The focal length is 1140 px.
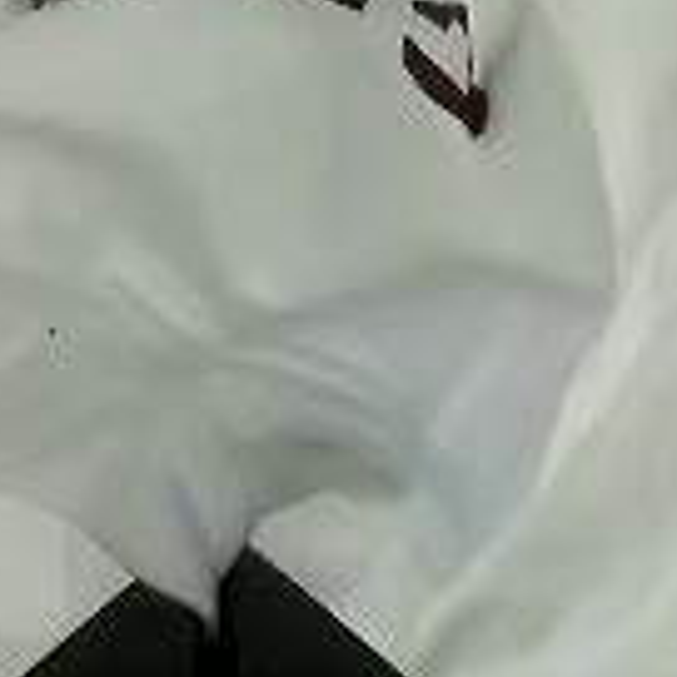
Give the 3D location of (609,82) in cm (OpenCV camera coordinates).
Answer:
(7.6, -7.2, 34.2)

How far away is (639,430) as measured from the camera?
37.8 cm

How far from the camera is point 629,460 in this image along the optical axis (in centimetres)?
38.2

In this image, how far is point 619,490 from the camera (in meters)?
0.385

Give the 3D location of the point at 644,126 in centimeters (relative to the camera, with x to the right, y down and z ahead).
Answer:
(8.6, -6.0, 34.5)

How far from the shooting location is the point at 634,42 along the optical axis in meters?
0.342

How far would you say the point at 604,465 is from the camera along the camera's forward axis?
0.380 m

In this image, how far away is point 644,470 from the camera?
1.259ft

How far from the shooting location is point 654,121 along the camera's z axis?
0.344 metres

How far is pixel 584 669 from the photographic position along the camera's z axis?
0.410 m

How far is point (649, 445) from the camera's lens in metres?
0.381
